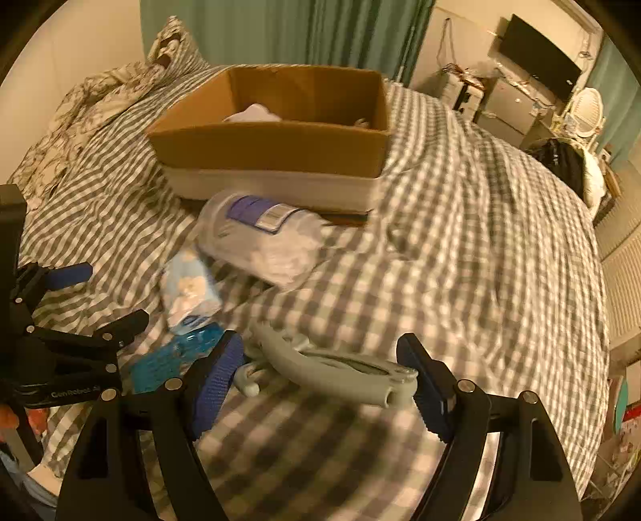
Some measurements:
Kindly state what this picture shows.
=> The picture shows black gripper jaws in front of a bed with a checked cover, on which a cardboard box and several smaller items are lying.
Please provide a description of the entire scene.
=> The photograph shows a bed with a checked cover, on which several items have been placed, including an open cardboard box, a clear plastic container, a blue item and a grey-green curved object. Black gripper jaws with blue pads extend into the foreground. A wall-mounted screen, a fan and teal curtains are visible in the background.
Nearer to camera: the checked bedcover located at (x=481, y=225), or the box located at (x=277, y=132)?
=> box
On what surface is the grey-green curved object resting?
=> On the checked bedcover
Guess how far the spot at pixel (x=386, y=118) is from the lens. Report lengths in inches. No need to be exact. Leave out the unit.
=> 6
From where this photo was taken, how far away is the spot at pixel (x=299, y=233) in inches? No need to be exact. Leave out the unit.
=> 7
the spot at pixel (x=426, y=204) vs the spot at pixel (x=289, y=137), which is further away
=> spot at pixel (x=426, y=204)
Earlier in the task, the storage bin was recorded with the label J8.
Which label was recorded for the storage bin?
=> J8
